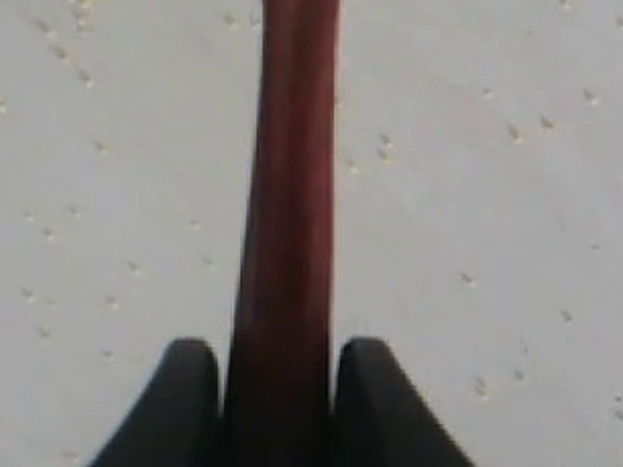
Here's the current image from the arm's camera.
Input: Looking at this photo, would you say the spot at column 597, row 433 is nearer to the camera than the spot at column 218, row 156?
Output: No.
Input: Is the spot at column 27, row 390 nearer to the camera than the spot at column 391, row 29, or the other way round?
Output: spot at column 391, row 29
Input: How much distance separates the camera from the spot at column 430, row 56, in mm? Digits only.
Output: 209
